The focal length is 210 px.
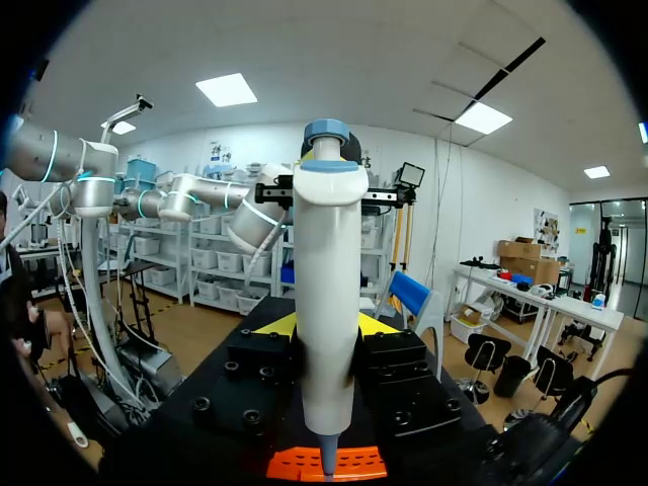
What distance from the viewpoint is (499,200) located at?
2.696 m

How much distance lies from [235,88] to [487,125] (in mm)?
3061

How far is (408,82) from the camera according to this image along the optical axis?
62.68 inches

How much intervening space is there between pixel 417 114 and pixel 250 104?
2.104m

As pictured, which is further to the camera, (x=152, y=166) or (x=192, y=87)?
(x=152, y=166)

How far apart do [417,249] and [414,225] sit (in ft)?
1.089

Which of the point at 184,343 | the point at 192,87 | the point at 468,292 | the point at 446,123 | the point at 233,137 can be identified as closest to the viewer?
the point at 184,343

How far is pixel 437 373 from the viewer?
0.404 metres

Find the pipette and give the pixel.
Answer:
(329, 305)

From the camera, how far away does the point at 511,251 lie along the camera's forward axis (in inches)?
92.39

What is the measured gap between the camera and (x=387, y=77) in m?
1.581

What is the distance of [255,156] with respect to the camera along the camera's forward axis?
2.736 metres

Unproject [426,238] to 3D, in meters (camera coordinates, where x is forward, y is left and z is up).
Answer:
(2.716, -1.346, -0.024)

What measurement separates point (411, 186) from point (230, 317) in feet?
8.289

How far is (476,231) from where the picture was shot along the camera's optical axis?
2.720 m

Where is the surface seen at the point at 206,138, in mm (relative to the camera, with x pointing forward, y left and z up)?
(2741, 1951, 1569)

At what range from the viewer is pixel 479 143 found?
2437 millimetres

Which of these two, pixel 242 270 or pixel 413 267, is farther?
pixel 413 267
